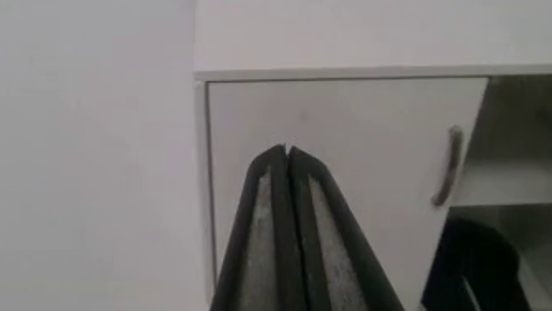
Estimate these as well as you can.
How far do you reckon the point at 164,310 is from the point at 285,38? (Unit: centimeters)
Roughly 68.7 centimeters

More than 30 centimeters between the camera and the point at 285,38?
Yes

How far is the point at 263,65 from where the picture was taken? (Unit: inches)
Roughly 17.1 inches

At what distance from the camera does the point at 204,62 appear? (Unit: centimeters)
Roughly 43.5 centimeters

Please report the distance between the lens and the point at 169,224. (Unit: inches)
Roughly 34.6 inches

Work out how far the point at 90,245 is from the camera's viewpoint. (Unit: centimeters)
Roughly 88.7 centimeters

